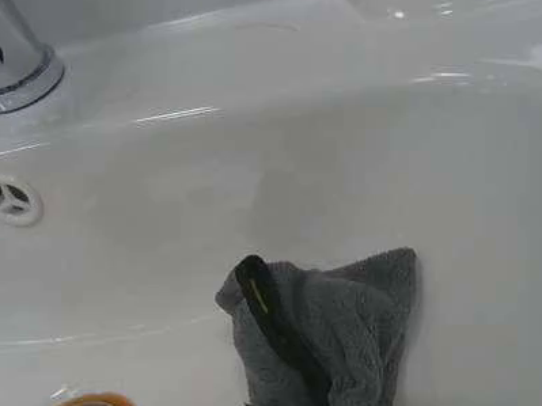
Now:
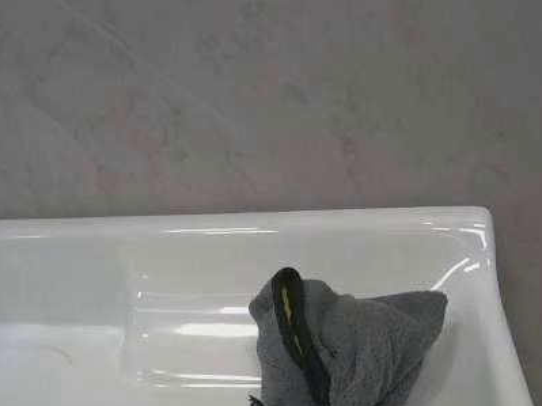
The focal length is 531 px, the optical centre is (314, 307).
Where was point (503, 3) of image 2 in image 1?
out of view
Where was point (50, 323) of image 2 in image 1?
[240, 0]
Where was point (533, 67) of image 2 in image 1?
out of view
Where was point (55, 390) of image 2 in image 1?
[303, 54]
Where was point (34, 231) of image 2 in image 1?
out of view
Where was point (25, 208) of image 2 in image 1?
out of view
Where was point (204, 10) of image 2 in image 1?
out of view
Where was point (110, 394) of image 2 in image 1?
[378, 40]
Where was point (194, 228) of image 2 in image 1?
out of view
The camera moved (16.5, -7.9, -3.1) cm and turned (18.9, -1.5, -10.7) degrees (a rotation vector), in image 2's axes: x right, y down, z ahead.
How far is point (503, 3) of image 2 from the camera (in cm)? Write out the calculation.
Same point in image 1: out of view, so can't triangulate
Depth by eye ≈ 25.8 cm
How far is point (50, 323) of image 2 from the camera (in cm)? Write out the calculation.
Same point in image 1: (240, 0)
Lens distortion: small
With the camera's turn undone = (240, 0) rotated by (-18.9, 1.5, 10.7) degrees = (298, 196)
Disparity in x = 298 - 50 = 248 px
Pixels from centre = 298 - 314 = -16 px
Depth = (focal length · move right - pixels from centre · move ahead) / disparity = (531 · 16.5 - (-16) · (-3.1)) / 248 = (8761.5 - 49.6) / 248 = 8711.9 / 248 = 35.1 cm
